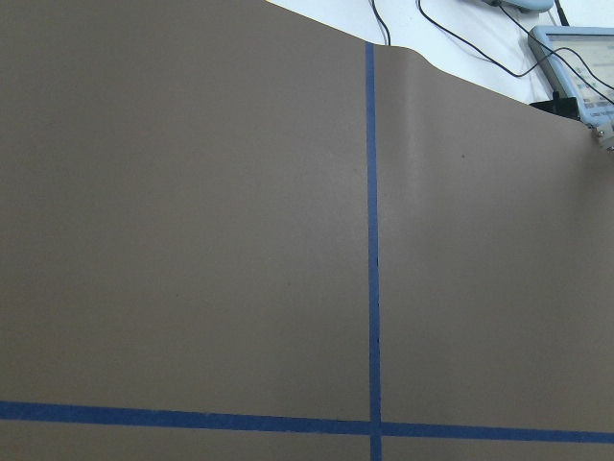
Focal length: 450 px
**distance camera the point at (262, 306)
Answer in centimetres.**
34.2 cm

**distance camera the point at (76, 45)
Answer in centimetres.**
35.4 cm

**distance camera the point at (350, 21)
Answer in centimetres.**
66.3 cm

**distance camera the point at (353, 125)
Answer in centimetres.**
44.6 cm

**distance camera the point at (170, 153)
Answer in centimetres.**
35.5 cm

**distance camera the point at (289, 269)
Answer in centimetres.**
36.2 cm

